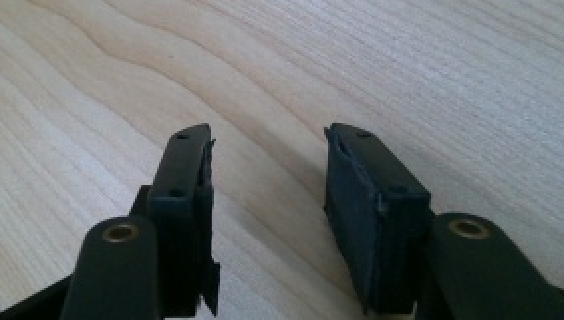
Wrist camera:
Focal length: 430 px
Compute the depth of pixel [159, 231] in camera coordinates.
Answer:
Roughly 71 mm
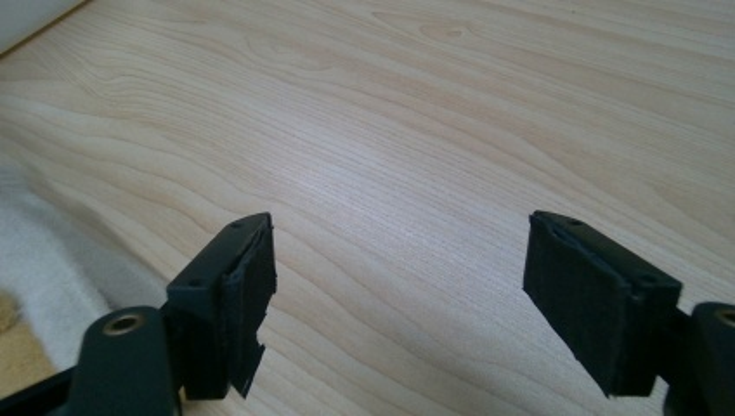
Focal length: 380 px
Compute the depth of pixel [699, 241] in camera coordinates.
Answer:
Roughly 166 mm
